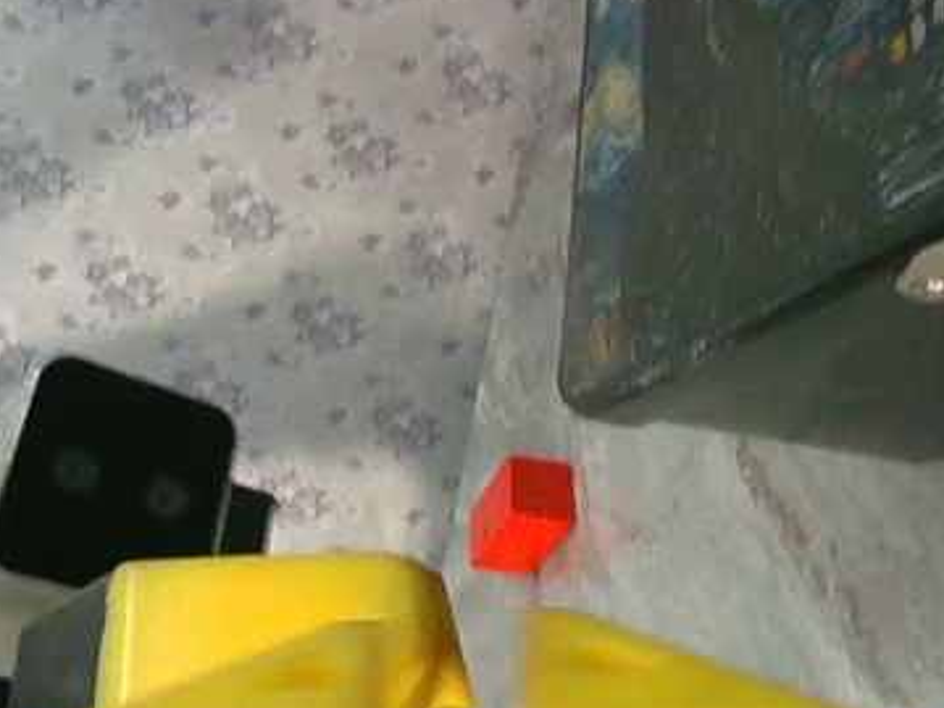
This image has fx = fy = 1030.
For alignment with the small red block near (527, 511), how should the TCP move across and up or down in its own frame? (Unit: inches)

right: 1.4 inches, down: 8.0 inches

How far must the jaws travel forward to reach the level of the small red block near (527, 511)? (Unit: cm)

28.3 centimetres

